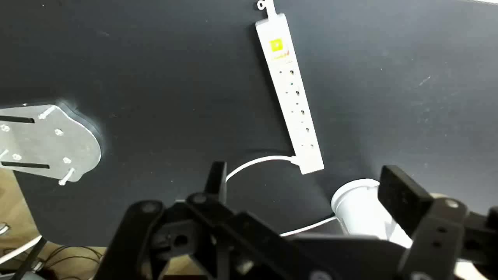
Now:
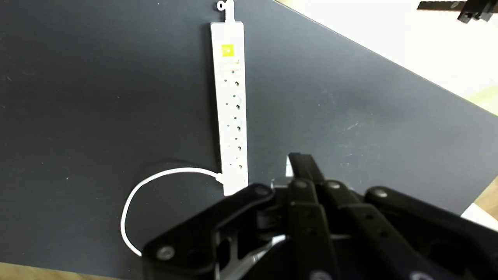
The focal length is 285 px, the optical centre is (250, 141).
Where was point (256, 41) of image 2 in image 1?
[301, 26]
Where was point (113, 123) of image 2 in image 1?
[194, 131]
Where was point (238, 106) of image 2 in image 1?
[297, 92]
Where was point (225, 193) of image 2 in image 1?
[302, 173]
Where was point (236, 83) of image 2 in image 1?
[291, 71]
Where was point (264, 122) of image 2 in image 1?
[327, 100]
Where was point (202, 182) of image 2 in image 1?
[281, 166]
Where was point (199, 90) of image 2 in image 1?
[258, 86]
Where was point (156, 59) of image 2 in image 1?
[216, 69]
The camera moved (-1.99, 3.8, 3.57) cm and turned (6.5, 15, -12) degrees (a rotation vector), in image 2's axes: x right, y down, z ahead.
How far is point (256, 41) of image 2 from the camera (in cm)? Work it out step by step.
Same point in image 1: (301, 26)
Lens distortion: small
With the camera's turn undone = (301, 26) rotated by (-6.5, -15, 12) degrees = (244, 69)
Shift in y = 69 - 41 = 28 px
Pixels from centre = 69 - 141 = -72 px
Depth = (focal length × move down - pixels from centre × move ahead) / shift = (285 × 3.8 - (-72) × 3.57) / 28 = (1083 - (-257.04)) / 28 = 1340.04 / 28 = 47.9 cm
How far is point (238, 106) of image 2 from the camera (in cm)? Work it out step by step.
Same point in image 1: (297, 92)
Lens distortion: small
With the camera's turn undone = (297, 92) rotated by (-6.5, -15, 12) degrees = (228, 128)
Shift in y = 128 - 106 = 22 px
Pixels from centre = 128 - 141 = -13 px
Depth = (focal length × move down - pixels from centre × move ahead) / shift = (285 × 3.8 - (-13) × 3.57) / 22 = (1083 - (-46.41)) / 22 = 1129.41 / 22 = 51.3 cm
